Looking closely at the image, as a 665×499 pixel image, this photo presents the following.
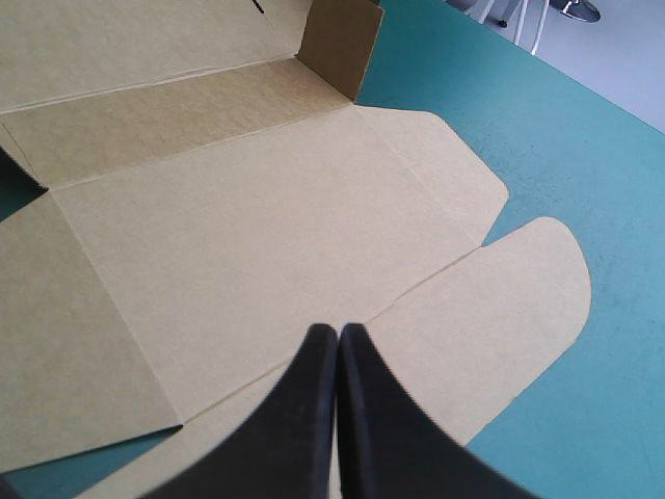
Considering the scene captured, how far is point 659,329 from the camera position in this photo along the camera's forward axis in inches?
17.43

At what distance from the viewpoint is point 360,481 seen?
0.209ft

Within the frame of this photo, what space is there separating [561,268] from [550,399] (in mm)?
135

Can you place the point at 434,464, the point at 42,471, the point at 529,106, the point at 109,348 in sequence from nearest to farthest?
the point at 434,464 < the point at 42,471 < the point at 109,348 < the point at 529,106

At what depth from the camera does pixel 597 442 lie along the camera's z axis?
0.352 meters

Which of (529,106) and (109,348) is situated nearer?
(109,348)

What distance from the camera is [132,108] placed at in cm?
42.3

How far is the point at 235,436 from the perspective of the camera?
75 mm

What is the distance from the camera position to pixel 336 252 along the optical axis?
0.389 meters

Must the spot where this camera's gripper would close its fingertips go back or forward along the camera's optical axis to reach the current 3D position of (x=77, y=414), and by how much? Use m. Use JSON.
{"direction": "forward", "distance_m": 0.145}

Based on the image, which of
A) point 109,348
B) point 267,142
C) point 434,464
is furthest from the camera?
point 267,142

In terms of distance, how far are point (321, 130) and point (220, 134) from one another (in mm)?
96

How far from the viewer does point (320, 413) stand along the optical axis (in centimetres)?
8.1

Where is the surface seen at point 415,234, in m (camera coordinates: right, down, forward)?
(0.070, 0.007, 0.429)

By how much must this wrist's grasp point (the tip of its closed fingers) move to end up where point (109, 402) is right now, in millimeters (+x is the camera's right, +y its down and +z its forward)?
(-119, 61, 152)

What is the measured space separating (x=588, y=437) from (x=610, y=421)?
0.090 feet

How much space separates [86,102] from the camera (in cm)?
41.2

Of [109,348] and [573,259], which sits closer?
[109,348]

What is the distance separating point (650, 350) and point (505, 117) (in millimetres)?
291

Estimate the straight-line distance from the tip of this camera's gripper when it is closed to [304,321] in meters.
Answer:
0.223

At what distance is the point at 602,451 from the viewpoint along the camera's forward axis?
1.143 ft

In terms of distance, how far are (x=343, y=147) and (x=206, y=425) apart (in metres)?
0.275

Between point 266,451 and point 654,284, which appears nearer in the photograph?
point 266,451

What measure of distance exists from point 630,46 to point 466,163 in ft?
7.972

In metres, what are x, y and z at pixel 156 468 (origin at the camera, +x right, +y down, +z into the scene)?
(-0.088, 0.122, 0.262)

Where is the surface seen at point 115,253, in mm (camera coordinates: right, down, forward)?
(-138, 17, 333)

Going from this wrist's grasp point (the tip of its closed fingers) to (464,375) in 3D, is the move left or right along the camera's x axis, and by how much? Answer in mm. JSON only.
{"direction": "right", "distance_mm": 90}
